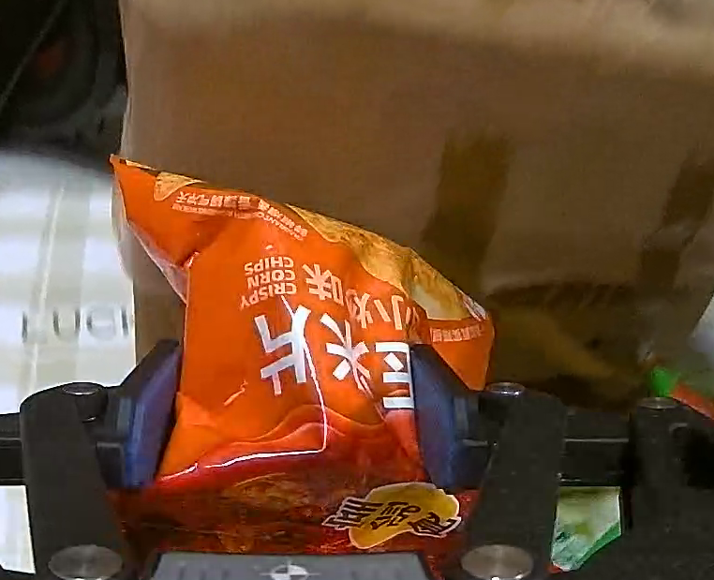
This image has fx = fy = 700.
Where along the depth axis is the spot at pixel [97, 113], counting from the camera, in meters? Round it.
1.27 meters.

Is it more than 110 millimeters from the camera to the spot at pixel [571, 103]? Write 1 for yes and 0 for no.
1

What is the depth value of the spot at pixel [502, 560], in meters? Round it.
0.07 meters.

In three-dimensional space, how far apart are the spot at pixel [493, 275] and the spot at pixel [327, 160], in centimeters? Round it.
9 centimeters.

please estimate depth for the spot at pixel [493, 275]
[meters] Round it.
0.29 meters.

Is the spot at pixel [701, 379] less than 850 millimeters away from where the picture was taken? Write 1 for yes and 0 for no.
1

